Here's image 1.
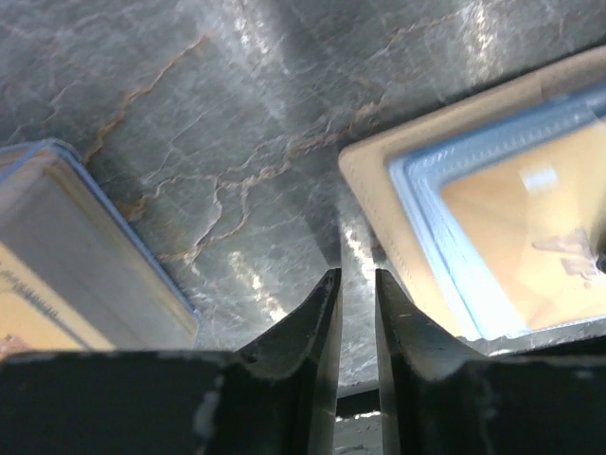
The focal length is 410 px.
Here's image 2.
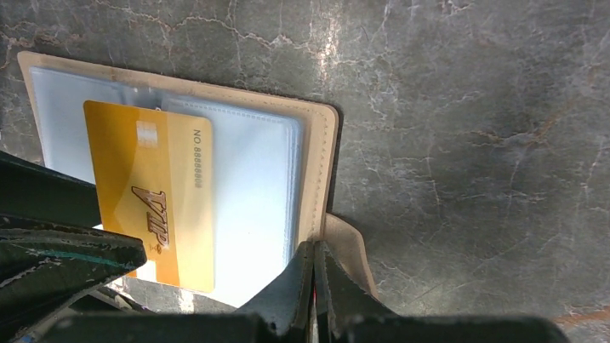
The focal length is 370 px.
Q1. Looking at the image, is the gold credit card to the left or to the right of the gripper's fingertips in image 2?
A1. left

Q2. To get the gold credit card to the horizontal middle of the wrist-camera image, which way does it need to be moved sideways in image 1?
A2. left

